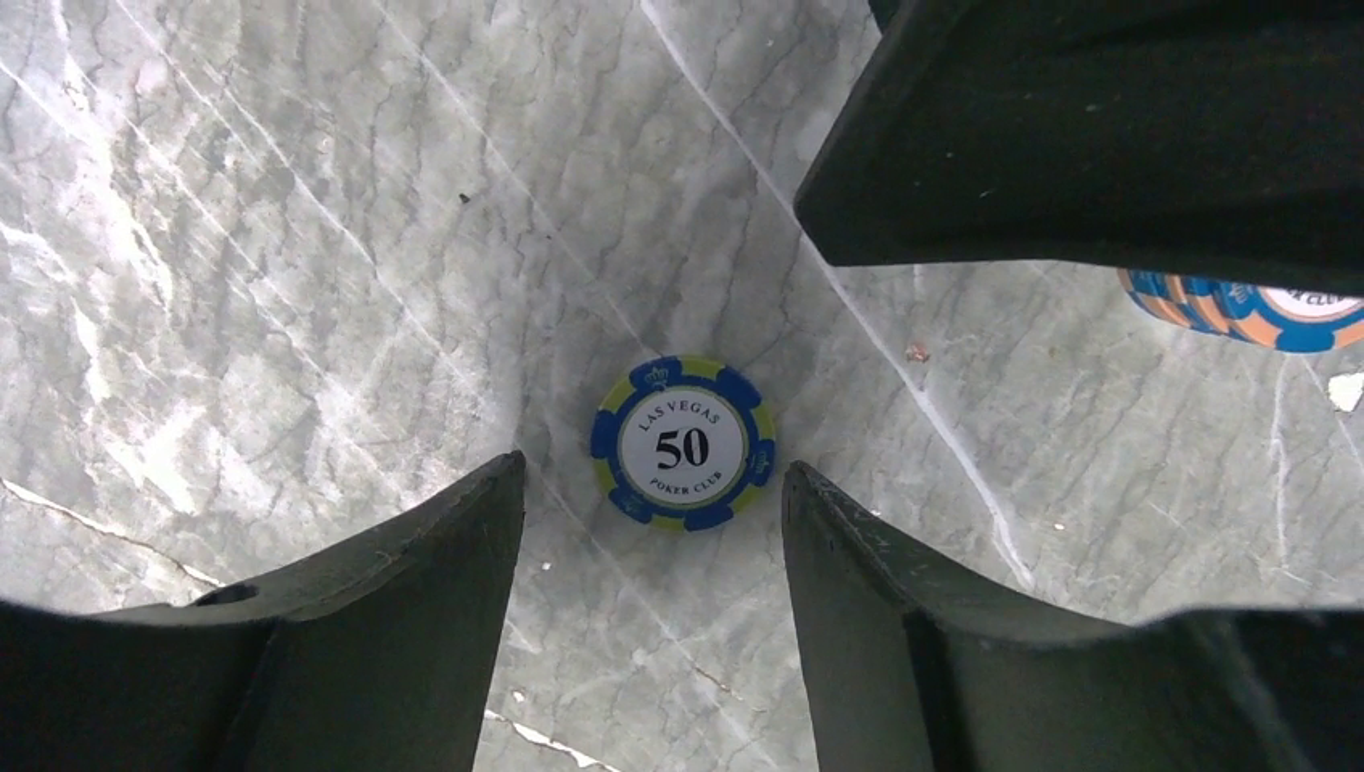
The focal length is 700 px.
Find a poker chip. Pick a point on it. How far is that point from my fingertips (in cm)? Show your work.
Where the fingertips would meet: at (651, 472), depth ≈ 14.9 cm
Poker chip: at (684, 430), depth ≈ 15.2 cm
Ahead = object depth - fingertip depth = 15.2 - 14.9 = 0.3 cm
Right of the fingertips ≈ 0.7 cm
Down from the fingertips ≈ -0.9 cm
Distance = √(ahead² + right² + down²) = √(0.3² + 0.7² + (-0.9)²) = 1.2 cm
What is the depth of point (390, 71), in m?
0.131
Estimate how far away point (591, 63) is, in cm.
13.2
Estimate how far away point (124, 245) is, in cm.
13.8
